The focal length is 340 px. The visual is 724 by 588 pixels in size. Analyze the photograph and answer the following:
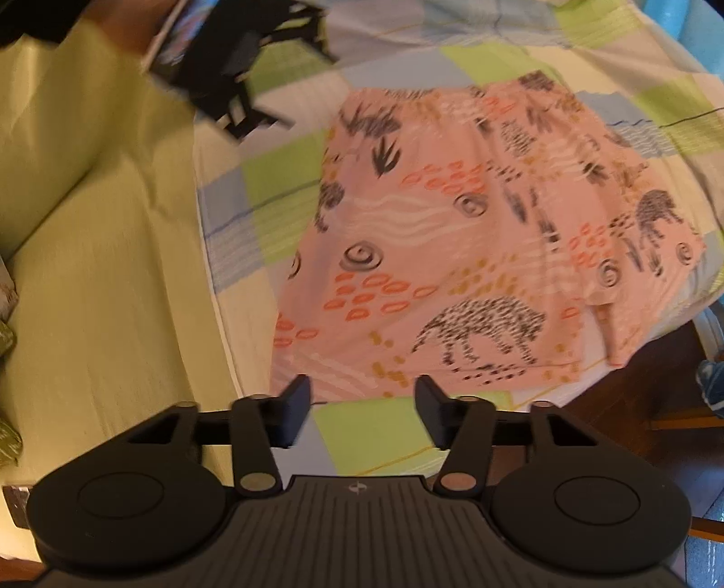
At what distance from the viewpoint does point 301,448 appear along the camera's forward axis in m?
0.277

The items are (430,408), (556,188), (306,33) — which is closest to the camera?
(430,408)

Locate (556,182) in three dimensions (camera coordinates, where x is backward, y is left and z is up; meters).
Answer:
(-0.316, -0.221, 0.142)

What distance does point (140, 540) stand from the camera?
0.118 feet

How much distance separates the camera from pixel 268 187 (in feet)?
1.135

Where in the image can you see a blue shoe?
(713,383)

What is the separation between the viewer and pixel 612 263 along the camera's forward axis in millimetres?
289

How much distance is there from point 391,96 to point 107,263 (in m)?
0.443

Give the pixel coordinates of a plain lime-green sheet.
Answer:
[99, 253]

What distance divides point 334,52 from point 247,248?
0.308m

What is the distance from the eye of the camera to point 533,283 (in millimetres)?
288

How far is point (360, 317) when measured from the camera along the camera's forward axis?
29.4cm

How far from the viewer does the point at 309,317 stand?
11.82 inches

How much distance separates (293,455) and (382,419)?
0.284ft

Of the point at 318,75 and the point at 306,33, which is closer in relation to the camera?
the point at 306,33

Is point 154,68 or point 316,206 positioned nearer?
point 154,68

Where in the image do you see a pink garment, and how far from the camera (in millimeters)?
[457,253], 302 millimeters

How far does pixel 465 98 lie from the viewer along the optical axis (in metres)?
0.363

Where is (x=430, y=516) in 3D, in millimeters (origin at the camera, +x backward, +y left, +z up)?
(-48, -12, -35)

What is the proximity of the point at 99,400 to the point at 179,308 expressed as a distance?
6.68 inches
